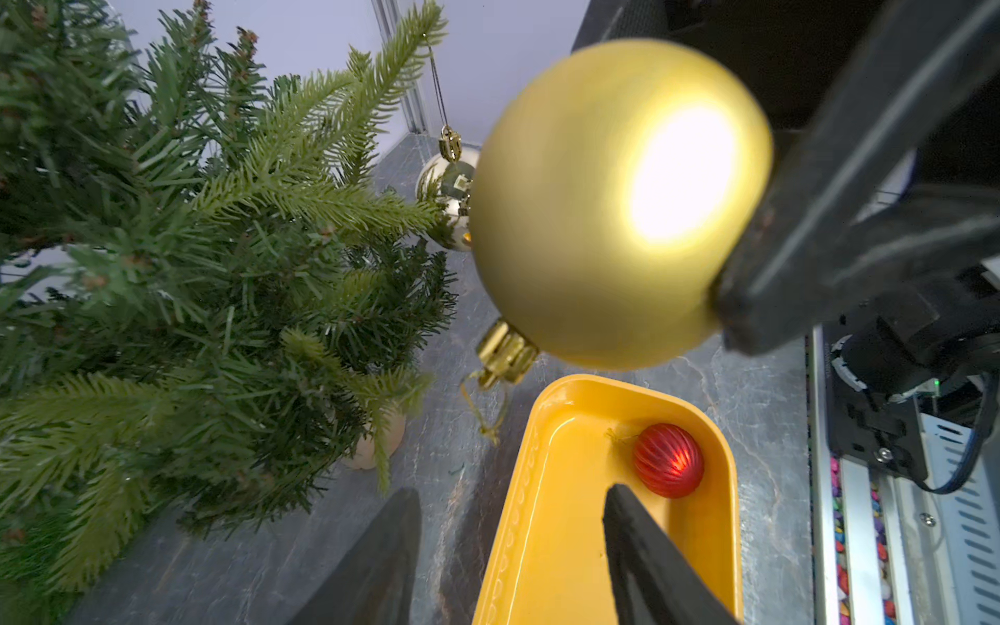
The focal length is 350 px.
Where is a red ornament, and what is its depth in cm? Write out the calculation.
Location: (668, 459)
Opposite edges: (641, 479), (695, 442)
Span in the image = sqrt((695 - 641)^2 + (479 - 442)^2) = 65 px
Physical span ≈ 5.5 cm
Depth = focal length * physical span / span in the image = 350 * 5.5 / 65 = 29.6 cm
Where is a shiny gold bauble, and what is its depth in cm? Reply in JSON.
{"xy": [446, 174], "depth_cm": 20.1}
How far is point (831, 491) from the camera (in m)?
0.318
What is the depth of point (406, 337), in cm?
20.7
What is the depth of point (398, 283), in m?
0.221
